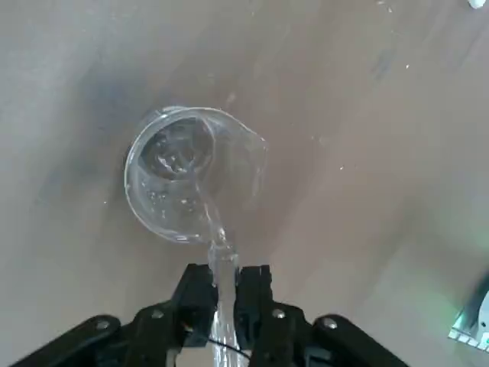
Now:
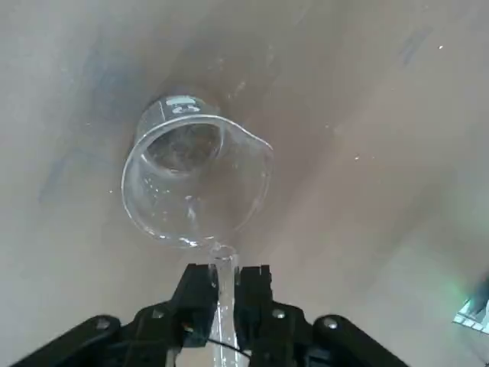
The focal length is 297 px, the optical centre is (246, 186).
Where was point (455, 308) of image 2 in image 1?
[449, 322]
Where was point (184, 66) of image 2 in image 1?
[180, 81]
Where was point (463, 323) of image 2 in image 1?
[458, 338]
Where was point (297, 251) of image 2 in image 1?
[290, 263]
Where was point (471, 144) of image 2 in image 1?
[444, 155]
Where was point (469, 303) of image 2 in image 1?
[461, 316]
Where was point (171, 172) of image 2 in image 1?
[166, 178]
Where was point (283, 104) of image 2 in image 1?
[271, 117]
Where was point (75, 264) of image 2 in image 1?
[68, 278]
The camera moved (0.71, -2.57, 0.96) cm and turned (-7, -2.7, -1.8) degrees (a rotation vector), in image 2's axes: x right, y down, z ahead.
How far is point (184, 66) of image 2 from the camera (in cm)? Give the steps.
In image 1: (180, 81)
Lens distortion: small
Corrected for the turn = (180, 81) rotated by (7, 2.7, 1.8) degrees = (196, 37)
Parallax in y = 37 - 66 = -29 px
Pixels from centre = 37 - 186 = -149 px
Depth = (focal length * move down - pixels from centre * move ahead) / parallax = (297 * (-2.57) - (-149) * 0.96) / (-29) = (-763.29 - (-143.04)) / (-29) = -620.25 / (-29) = 21.4 cm
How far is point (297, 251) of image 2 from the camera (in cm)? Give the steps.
In image 1: (290, 263)
Lens distortion: small
Corrected for the turn = (290, 263) rotated by (7, 2.7, 1.8) degrees = (301, 227)
Parallax in y = 227 - 251 = -24 px
Pixels from centre = 227 - 186 = 41 px
Depth = (focal length * move down - pixels from centre * move ahead) / parallax = (297 * (-2.57) - 41 * 0.96) / (-24) = (-763.29 - 39.36) / (-24) = -802.65 / (-24) = 33.4 cm
